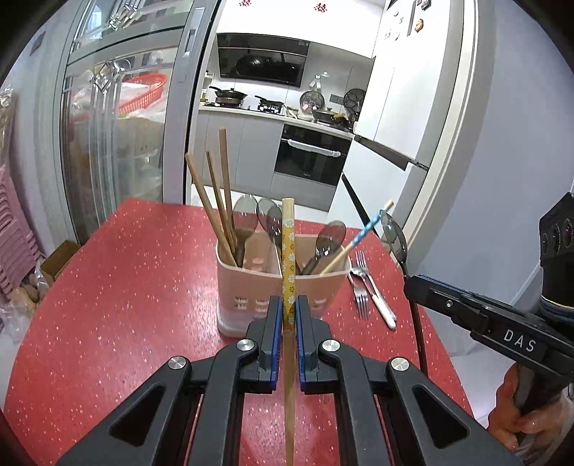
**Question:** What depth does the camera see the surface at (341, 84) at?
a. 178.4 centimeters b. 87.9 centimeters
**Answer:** a. 178.4 centimeters

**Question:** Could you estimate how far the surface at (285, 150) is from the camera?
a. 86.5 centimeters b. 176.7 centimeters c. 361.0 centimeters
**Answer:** b. 176.7 centimeters

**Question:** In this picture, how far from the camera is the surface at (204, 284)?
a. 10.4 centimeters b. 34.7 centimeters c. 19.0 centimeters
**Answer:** b. 34.7 centimeters

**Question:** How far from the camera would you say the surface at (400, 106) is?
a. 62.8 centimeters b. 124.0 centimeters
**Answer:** a. 62.8 centimeters

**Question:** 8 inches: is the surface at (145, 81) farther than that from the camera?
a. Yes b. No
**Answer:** a. Yes

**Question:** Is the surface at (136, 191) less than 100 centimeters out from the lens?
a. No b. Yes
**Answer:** b. Yes

